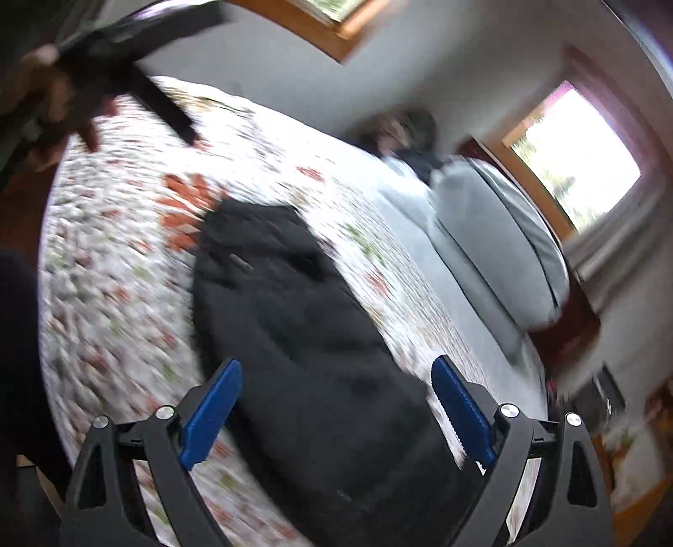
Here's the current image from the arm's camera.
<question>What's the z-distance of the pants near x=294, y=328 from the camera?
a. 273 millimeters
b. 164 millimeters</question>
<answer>a. 273 millimeters</answer>
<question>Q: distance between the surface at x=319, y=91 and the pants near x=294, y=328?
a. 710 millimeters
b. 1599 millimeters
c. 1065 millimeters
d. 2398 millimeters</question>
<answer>b. 1599 millimeters</answer>
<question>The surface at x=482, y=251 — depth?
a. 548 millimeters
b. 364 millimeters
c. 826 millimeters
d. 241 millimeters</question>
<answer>c. 826 millimeters</answer>
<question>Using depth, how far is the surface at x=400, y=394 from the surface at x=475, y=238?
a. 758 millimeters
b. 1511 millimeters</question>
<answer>a. 758 millimeters</answer>
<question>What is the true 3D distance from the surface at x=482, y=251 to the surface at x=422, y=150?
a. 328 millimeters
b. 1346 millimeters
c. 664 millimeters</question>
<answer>b. 1346 millimeters</answer>
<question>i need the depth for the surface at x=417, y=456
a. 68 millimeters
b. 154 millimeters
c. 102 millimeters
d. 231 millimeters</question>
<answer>d. 231 millimeters</answer>
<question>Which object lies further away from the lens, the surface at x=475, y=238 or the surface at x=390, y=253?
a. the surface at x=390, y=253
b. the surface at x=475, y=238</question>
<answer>b. the surface at x=475, y=238</answer>
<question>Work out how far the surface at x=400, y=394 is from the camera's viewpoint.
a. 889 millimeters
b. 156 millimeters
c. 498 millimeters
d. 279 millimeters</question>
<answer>d. 279 millimeters</answer>
